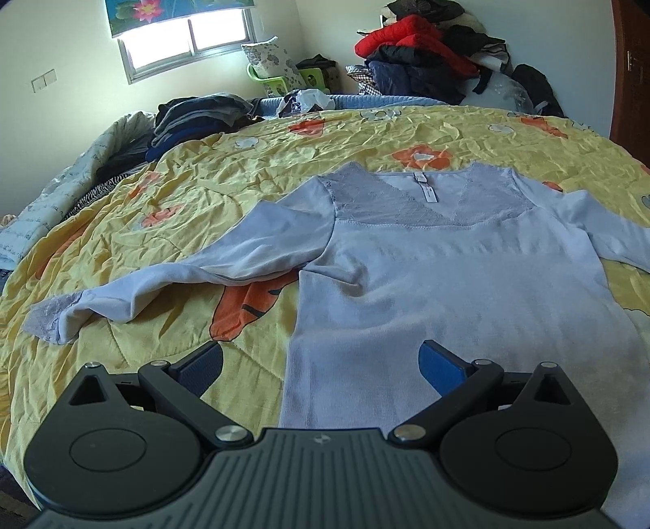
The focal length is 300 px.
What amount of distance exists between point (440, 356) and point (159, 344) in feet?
0.75

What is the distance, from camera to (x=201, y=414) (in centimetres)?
6.6

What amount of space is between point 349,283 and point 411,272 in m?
0.05

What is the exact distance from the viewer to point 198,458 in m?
0.05

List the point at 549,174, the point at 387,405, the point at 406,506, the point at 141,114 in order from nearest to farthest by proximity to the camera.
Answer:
the point at 406,506
the point at 387,405
the point at 549,174
the point at 141,114

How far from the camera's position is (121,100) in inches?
58.30

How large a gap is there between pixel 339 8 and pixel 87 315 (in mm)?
2811

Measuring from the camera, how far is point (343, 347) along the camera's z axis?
207 mm

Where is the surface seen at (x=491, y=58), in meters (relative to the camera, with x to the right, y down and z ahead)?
(0.957, -1.192, 1.198)

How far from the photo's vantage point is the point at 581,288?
0.20m

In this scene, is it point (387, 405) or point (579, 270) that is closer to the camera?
point (387, 405)

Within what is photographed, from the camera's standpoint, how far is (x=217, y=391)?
7.88 inches

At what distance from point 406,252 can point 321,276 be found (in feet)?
0.27

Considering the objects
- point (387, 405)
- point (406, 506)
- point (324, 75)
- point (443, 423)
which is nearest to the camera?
point (406, 506)

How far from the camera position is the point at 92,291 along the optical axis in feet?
0.94

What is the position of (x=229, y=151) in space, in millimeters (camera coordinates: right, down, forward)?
(-206, -266, 624)

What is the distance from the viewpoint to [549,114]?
4.040ft

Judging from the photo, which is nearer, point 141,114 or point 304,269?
point 304,269

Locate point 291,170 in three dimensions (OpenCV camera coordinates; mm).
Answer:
(-45, -153, 446)

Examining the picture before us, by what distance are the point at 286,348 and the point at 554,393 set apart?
0.596 feet

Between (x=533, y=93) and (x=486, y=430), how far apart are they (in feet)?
6.74

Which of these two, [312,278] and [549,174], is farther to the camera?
[549,174]

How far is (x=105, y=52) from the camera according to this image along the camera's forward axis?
4.009ft
